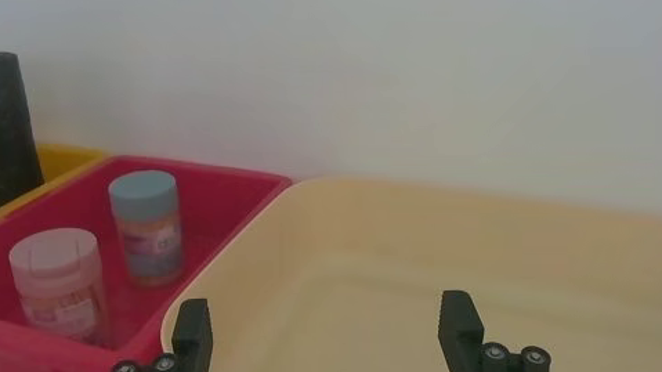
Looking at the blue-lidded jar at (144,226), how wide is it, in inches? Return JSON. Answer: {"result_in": 1.8}
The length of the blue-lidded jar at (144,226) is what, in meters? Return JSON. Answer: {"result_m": 0.087}
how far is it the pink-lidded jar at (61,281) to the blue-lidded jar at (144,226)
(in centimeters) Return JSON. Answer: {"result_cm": 9.5}
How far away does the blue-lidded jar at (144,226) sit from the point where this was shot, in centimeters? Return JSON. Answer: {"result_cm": 39.8}
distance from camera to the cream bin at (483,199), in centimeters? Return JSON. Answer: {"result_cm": 40.0}
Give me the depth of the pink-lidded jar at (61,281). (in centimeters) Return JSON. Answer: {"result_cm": 31.1}
